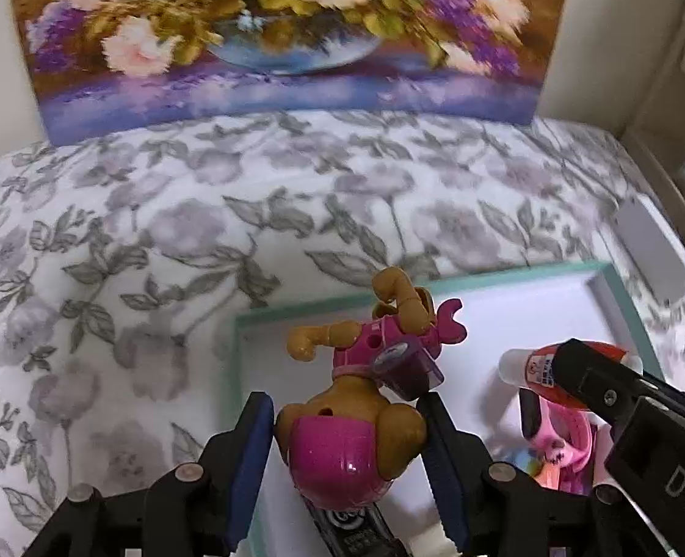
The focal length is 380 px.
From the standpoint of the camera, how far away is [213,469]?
74 millimetres

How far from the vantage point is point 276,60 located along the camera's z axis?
0.326 metres

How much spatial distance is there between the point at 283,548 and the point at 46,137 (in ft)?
1.736

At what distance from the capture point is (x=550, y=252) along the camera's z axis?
28.9 cm

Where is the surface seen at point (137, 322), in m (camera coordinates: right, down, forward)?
(-0.143, 0.029, 0.232)

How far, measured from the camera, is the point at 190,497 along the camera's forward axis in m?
0.063

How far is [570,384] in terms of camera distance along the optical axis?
114mm

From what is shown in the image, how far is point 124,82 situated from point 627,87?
68.4 centimetres

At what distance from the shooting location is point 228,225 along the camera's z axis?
0.278 metres

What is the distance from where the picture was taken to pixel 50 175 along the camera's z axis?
31.5cm

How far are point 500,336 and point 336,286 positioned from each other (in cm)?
11.9

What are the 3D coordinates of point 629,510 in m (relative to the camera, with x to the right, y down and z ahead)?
(0.064, 0.050, 0.052)

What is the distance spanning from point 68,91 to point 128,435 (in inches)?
14.69

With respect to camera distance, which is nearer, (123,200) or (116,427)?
(116,427)

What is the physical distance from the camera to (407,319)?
11.2cm

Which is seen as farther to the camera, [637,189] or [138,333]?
[637,189]

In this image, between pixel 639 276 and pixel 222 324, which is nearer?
pixel 222 324
